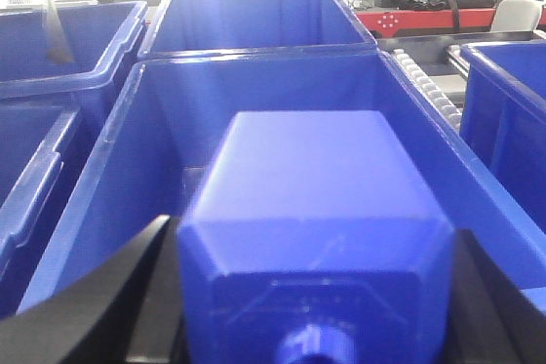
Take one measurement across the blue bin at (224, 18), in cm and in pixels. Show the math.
True size ≈ 33.7 cm
Endpoints: (153, 22), (352, 13)
Size in the image = √((352 - 153)² + (22 - 13)²) = 199 px
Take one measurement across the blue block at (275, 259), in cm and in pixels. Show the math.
True size ≈ 4.2 cm
Endpoints: (180, 259), (449, 259)
Size in the image = 449 - 180 = 269 px
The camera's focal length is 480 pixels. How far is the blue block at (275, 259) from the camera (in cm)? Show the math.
Depth = focal length × true size / size in the image = 480 × 4.2 / 269 = 7.5 cm
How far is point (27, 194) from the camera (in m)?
0.40
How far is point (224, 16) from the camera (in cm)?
106.0
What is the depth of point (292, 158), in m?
0.10
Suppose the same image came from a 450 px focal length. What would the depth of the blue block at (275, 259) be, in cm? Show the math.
Depth = focal length × true size / size in the image = 450 × 4.2 / 269 = 7.0 cm
